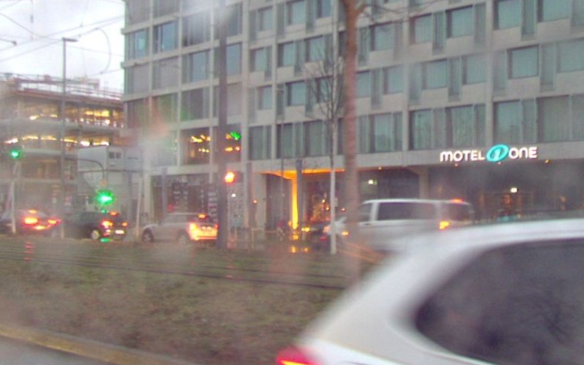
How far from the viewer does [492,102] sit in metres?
41.2

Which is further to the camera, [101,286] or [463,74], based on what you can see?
[463,74]

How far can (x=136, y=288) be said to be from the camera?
12.5 m

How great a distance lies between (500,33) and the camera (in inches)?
1615

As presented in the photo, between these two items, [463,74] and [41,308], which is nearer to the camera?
[41,308]

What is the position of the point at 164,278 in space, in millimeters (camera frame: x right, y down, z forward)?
(-2401, 1782, 14409)

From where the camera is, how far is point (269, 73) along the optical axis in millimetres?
54175

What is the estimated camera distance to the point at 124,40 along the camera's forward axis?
7097 cm

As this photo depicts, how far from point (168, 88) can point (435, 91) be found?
96.5 feet

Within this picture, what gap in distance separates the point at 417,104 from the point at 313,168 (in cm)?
901

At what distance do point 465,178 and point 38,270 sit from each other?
108 ft

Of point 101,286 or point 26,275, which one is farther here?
point 26,275

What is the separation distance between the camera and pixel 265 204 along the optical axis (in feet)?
186

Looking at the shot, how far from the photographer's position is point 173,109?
214ft

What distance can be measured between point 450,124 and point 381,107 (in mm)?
5029

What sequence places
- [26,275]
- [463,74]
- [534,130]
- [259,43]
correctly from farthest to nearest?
[259,43], [463,74], [534,130], [26,275]

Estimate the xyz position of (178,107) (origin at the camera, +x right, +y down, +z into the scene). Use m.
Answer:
(-9.62, -6.21, 64.44)

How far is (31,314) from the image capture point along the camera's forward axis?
9.07 m

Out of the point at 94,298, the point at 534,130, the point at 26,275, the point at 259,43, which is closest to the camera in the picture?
the point at 94,298

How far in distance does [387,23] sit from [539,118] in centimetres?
3444

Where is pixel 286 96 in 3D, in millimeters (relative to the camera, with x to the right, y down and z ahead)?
(-273, -5924, 52983)

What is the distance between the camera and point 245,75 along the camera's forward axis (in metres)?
55.5

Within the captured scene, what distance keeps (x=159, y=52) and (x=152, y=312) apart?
59.5 m
